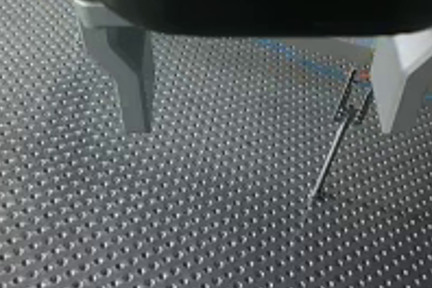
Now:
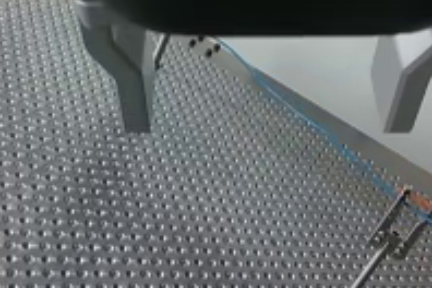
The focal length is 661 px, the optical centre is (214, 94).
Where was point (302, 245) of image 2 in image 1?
[271, 138]
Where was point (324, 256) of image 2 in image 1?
[290, 140]
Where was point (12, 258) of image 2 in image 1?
[62, 235]
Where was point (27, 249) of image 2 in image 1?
[69, 223]
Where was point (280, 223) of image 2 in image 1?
[247, 126]
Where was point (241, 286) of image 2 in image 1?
[242, 188]
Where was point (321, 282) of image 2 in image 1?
[297, 161]
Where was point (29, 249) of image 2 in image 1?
[71, 223]
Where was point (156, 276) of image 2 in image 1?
[176, 205]
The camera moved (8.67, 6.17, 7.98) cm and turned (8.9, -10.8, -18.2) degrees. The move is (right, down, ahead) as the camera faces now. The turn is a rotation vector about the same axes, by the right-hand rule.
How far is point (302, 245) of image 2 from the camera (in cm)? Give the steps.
Match in image 1: (271, 138)
Lens distortion: small
With the camera's turn undone = (271, 138) rotated by (-8.9, 10.8, 18.2) degrees = (367, 282)
Shift in x = 367 − 302 = 65 px
Pixels from centre = 367 − 214 = 153 px
Depth = (focal length × move right − pixels from centre × move ahead) ÷ shift = (661 × 8.67 − 153 × 7.98) ÷ 65 = (5730.87 − 1220.94) ÷ 65 = 4509.93 ÷ 65 = 69.4 cm
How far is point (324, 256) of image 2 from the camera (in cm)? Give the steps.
Match in image 1: (290, 140)
Lens distortion: small
With the camera's turn undone = (290, 140) rotated by (-8.9, 10.8, 18.2) degrees = (386, 291)
Shift in x = 386 − 324 = 62 px
Pixels from centre = 386 − 214 = 172 px
Depth = (focal length × move right − pixels from centre × move ahead) ÷ shift = (661 × 8.67 − 172 × 7.98) ÷ 62 = (5730.87 − 1372.56) ÷ 62 = 4358.31 ÷ 62 = 70.3 cm
